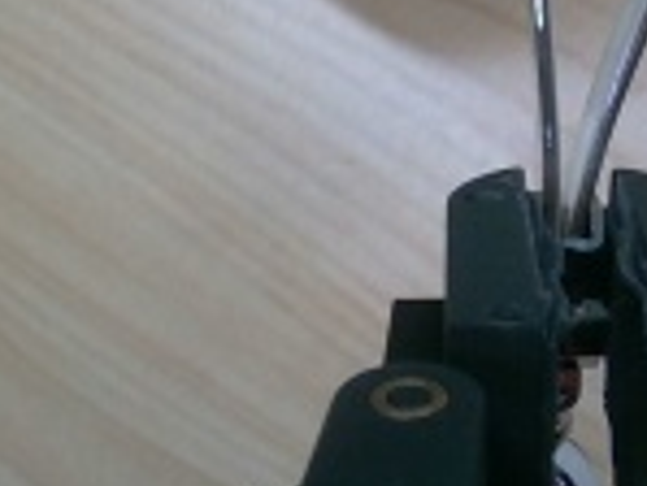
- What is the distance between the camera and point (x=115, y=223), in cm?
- Approximately 21.5 cm.
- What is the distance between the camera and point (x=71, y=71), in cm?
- Approximately 22.5 cm.
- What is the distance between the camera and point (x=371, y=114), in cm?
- Approximately 20.7 cm.
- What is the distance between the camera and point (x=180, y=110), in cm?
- Approximately 21.7 cm.
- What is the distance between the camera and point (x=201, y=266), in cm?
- Approximately 20.9 cm.
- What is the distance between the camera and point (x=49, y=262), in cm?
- Approximately 21.7 cm.
